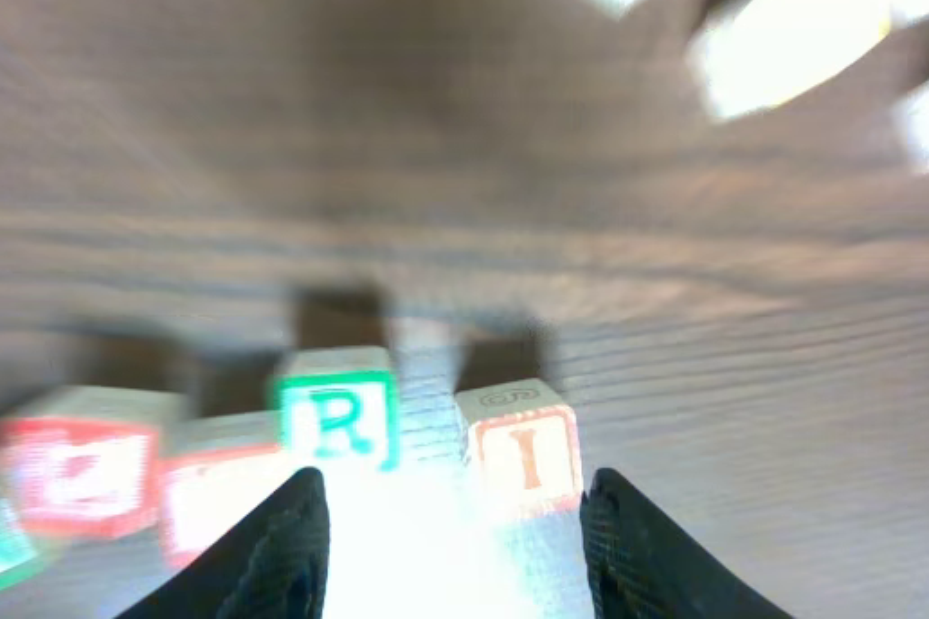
Laterally, the cube seen at (515, 418) lies away from the gripper tips by 0.7 inches right.
In the gripper's forward direction, the gap from the tips to the cube seen at (515, 418) measures 2.0 inches.
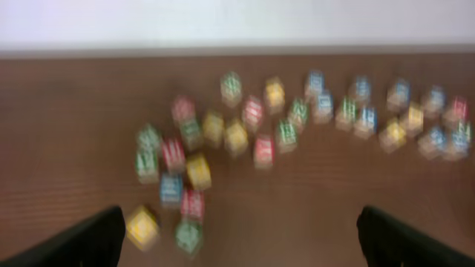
Laterally, the acorn cube seen at (231, 90) lies away from the gripper tips by 0.6 inches left.
In the gripper's forward direction, the gap from the tips to the acorn cube seen at (231, 90) measures 14.8 inches.
